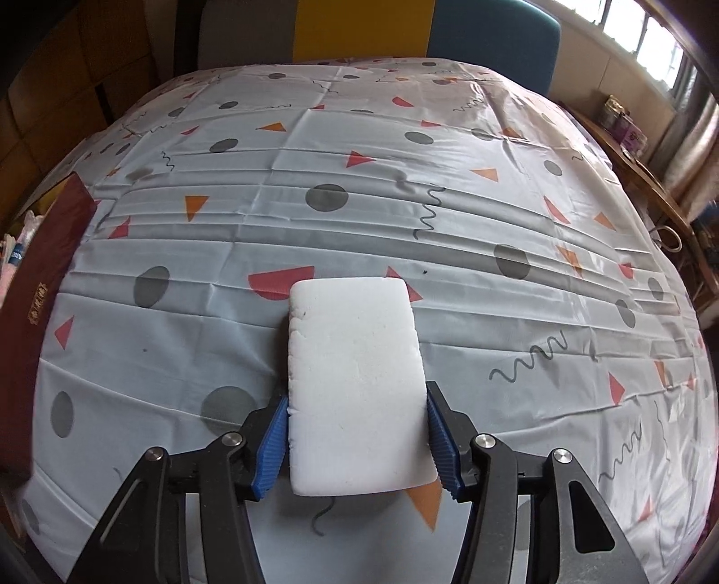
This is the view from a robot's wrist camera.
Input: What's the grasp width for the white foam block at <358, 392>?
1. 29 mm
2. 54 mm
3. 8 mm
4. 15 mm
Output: 2
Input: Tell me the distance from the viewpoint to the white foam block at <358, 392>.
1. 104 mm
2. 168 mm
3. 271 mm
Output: 1
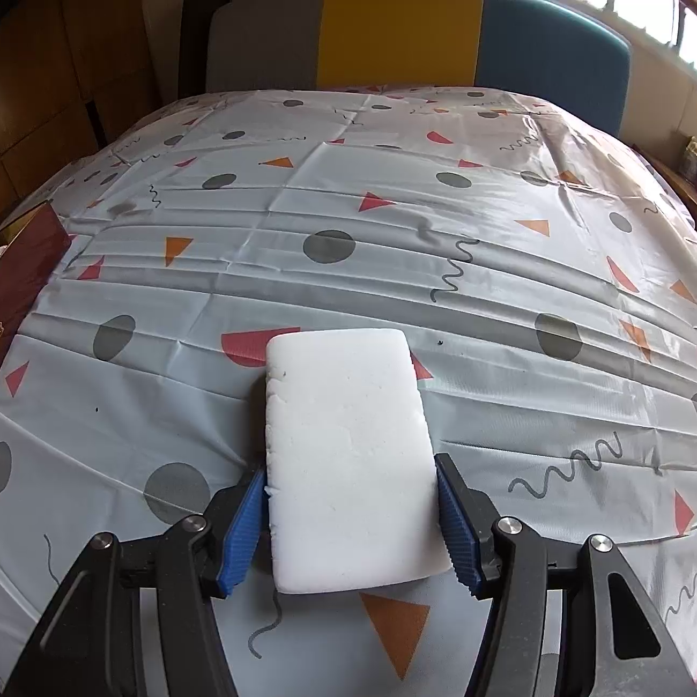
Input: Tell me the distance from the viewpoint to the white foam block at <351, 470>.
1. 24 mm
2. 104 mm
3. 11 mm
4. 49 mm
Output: 2
